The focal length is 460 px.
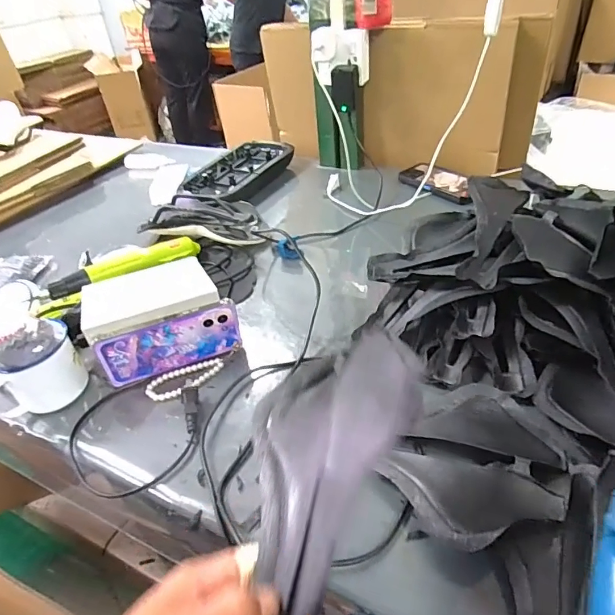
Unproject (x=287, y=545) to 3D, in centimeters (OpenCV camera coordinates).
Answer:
(-1.1, 13.6, 26.0)

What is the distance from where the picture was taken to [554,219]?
509mm

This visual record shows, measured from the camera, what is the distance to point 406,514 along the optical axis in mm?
406

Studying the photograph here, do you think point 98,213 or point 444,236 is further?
point 98,213

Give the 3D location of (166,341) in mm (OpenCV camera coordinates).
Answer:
(-171, 42, 550)

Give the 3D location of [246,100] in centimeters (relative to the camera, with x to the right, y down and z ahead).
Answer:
(-26.8, -91.3, 201.3)

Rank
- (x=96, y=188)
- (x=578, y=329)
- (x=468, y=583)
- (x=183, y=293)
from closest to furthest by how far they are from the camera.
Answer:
1. (x=468, y=583)
2. (x=578, y=329)
3. (x=183, y=293)
4. (x=96, y=188)

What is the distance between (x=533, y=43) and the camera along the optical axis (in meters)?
0.814

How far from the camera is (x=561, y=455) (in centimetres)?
41.9

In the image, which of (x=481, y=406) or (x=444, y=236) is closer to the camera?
(x=481, y=406)

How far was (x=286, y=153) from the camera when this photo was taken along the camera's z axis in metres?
1.030

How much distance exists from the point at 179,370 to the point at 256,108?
5.704ft

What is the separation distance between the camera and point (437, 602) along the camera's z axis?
37.2 centimetres

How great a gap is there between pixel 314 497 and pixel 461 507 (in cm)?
18.2

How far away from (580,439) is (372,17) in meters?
0.735

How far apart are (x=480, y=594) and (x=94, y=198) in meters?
1.078

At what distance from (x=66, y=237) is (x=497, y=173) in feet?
3.160

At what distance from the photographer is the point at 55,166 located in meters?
1.046

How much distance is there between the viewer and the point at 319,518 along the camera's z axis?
0.831 ft

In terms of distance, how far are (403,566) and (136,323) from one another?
0.372 meters

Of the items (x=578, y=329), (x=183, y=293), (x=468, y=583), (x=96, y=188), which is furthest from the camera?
(x=96, y=188)

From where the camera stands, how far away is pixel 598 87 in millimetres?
2185
